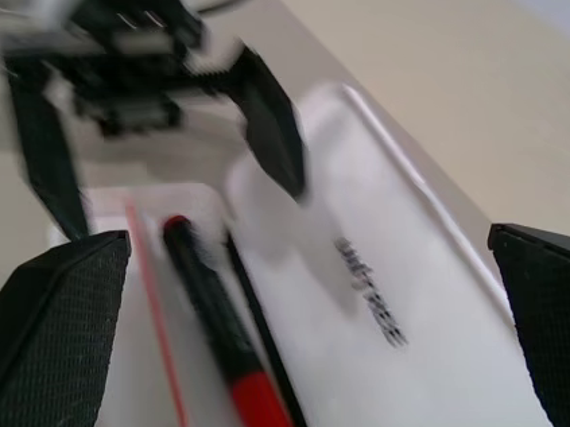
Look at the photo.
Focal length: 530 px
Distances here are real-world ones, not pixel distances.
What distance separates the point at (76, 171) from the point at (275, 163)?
8.2 cm
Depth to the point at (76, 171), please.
18.4 cm
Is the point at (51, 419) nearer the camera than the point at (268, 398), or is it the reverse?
the point at (51, 419)
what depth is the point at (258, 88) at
22.7 cm
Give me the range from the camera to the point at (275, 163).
22.7 cm
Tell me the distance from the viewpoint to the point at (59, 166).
18.1 cm
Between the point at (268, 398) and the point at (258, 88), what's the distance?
13.0 cm
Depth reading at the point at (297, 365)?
24.1 cm
